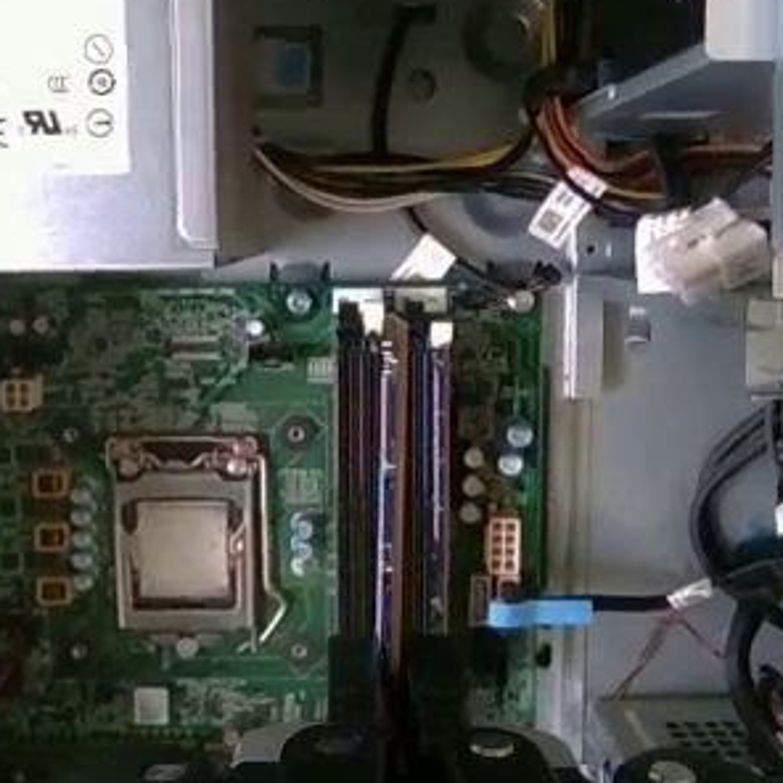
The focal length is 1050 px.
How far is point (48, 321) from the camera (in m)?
0.34
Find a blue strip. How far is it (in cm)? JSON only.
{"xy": [551, 612], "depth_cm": 33.8}
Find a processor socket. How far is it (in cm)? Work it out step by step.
Position in the image: (186, 493)
Endpoints: (186, 437), (186, 630)
Size in pixels = 630 − 437 = 193 px
True size ≈ 6.5 cm
Depth = focal length × true size / size in pixels = 1050 × 6.5 / 193 = 35.4 cm
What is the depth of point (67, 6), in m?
0.19
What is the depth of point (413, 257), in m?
0.34
